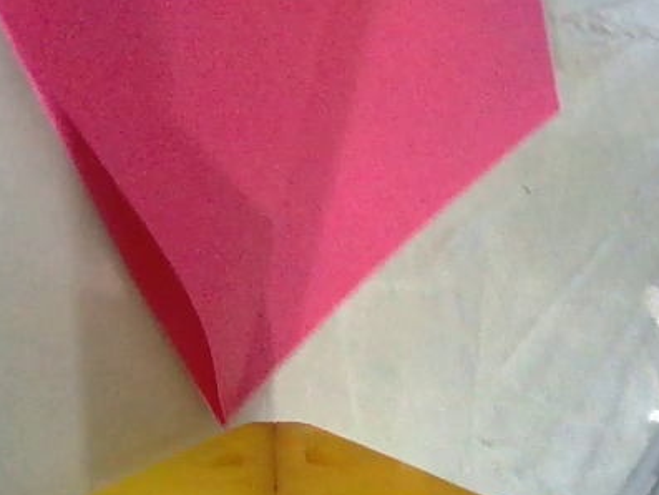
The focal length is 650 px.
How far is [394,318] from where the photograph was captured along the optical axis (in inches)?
4.55

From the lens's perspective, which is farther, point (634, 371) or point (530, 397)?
point (634, 371)

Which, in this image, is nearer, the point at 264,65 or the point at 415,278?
the point at 264,65

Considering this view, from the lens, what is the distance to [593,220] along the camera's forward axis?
6.40 inches

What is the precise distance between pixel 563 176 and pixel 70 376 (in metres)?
0.114

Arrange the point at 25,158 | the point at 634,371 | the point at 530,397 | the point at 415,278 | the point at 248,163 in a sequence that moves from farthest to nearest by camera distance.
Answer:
the point at 634,371
the point at 530,397
the point at 415,278
the point at 248,163
the point at 25,158

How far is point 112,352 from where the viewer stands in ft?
0.257

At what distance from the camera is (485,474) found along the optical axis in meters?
0.151

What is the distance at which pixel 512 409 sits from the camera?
0.503 feet

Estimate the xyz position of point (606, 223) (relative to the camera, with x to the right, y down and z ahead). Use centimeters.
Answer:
(6.8, -0.6, 16.8)

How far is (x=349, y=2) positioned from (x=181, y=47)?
0.028m

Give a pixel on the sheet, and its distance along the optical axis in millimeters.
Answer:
[279,77], 87 millimeters

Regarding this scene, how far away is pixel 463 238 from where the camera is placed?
12.5cm

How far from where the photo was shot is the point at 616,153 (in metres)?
0.164

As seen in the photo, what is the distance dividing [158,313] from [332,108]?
0.039 meters

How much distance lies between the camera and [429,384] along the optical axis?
128 mm

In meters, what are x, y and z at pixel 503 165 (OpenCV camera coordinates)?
(0.034, -0.016, 0.130)

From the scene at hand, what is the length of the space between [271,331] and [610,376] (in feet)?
0.424
